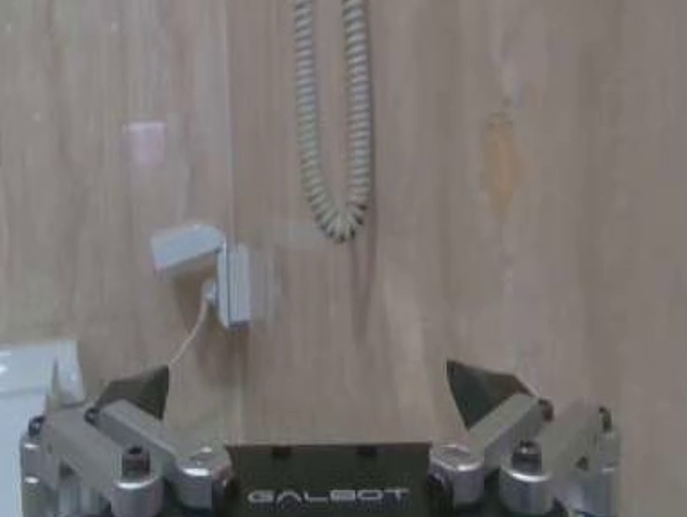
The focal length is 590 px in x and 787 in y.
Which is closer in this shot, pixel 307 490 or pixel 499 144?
pixel 307 490

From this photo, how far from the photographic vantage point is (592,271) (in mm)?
199

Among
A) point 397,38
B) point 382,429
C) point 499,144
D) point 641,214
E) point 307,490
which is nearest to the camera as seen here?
point 307,490

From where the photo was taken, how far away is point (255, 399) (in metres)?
0.850

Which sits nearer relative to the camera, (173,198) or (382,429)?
(382,429)

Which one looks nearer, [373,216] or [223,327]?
[373,216]

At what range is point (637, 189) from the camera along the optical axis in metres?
0.180

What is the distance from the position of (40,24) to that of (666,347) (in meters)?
0.912

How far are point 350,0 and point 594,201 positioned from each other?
0.201 meters

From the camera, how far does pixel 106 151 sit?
867 millimetres

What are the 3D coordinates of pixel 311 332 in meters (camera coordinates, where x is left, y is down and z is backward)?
(0.031, 0.052, -0.543)

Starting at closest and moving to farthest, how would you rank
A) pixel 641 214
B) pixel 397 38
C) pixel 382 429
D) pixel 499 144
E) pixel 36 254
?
pixel 641 214, pixel 499 144, pixel 397 38, pixel 382 429, pixel 36 254

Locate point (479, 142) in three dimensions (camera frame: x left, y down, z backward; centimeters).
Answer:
(-5.9, -3.8, -25.8)

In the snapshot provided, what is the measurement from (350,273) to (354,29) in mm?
138

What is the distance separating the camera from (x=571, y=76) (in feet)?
0.667

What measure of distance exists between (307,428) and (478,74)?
386 millimetres

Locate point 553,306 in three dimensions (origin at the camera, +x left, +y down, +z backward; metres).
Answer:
(-0.076, 0.013, -0.219)

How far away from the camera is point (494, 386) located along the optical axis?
0.565 feet

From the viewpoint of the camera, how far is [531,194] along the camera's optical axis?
227 millimetres

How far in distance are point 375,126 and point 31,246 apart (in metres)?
0.676

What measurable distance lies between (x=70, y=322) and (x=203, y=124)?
0.307 metres

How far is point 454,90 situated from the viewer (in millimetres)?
275

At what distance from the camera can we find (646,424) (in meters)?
0.183
